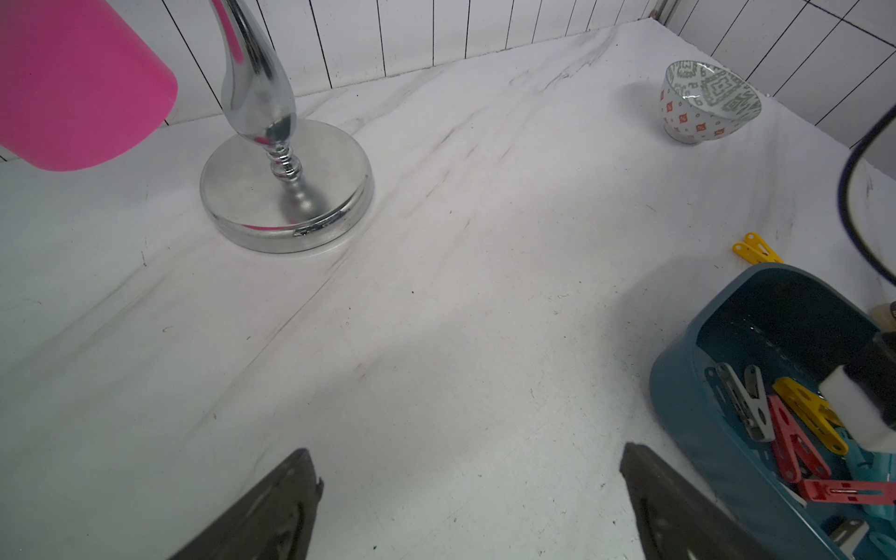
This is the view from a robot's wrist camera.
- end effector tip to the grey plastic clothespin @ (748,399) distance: 277 millimeters
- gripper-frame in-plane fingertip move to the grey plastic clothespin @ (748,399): 228 millimeters to the right, 103 millimeters down
